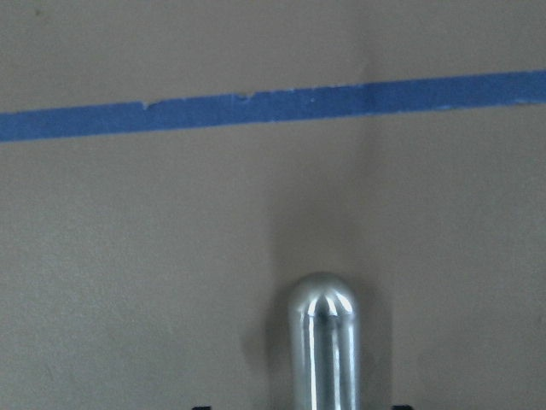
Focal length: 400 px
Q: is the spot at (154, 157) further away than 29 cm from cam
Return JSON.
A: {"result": false}
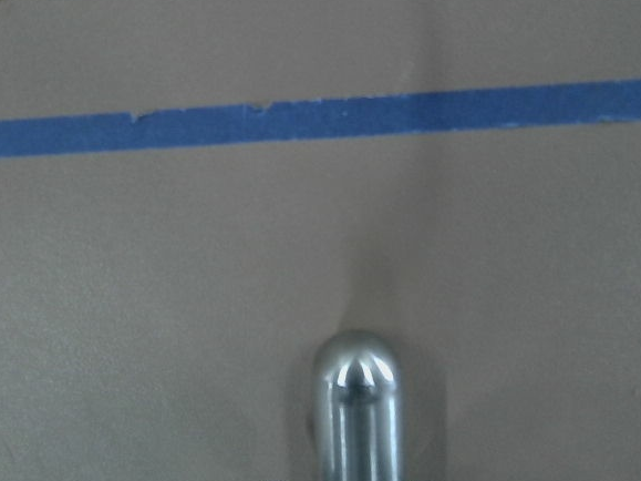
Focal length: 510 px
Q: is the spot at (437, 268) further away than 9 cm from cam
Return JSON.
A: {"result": true}
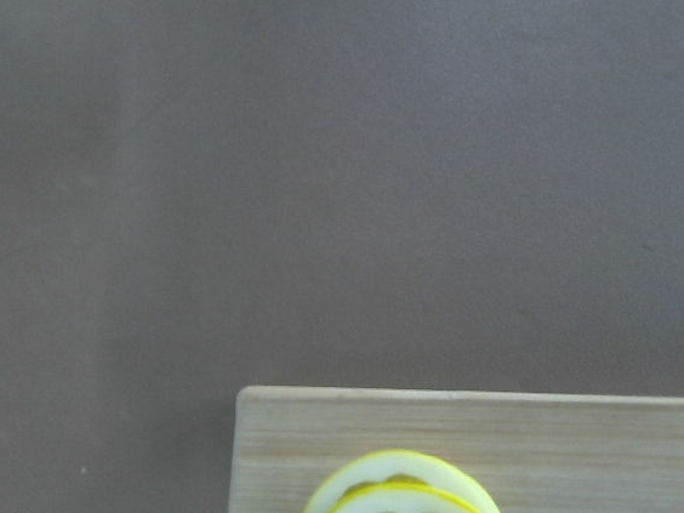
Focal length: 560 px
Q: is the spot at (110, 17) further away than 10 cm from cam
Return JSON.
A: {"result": true}
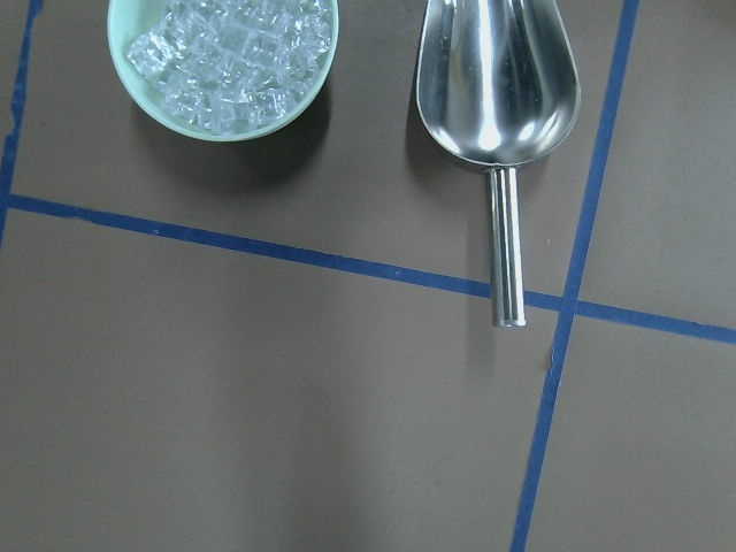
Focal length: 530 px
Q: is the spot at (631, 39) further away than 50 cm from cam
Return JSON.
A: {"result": false}
